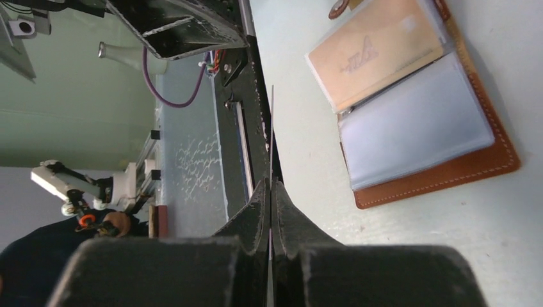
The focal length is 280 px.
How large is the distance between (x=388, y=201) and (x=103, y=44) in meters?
0.792

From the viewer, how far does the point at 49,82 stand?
1216 millimetres

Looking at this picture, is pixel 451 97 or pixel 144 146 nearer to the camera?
pixel 451 97

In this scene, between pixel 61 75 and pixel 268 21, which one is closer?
pixel 268 21

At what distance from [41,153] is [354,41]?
2048 mm

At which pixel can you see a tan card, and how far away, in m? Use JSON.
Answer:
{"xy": [374, 54], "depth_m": 0.193}

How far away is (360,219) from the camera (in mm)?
219

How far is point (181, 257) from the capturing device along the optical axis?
32mm

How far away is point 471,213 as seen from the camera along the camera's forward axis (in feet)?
0.512

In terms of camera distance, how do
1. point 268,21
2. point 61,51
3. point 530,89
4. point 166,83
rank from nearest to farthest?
point 530,89 → point 268,21 → point 166,83 → point 61,51

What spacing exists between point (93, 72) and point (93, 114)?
1.016ft

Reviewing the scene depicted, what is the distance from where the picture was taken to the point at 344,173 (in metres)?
0.235

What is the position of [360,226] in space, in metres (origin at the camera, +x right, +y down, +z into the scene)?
(0.069, 0.058, 0.217)

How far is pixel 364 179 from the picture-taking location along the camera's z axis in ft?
0.660

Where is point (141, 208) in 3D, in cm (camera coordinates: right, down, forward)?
(-44.8, 18.5, 93.3)

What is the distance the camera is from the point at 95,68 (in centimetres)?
121.6

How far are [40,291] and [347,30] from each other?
3.573 ft

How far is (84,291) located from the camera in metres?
0.029
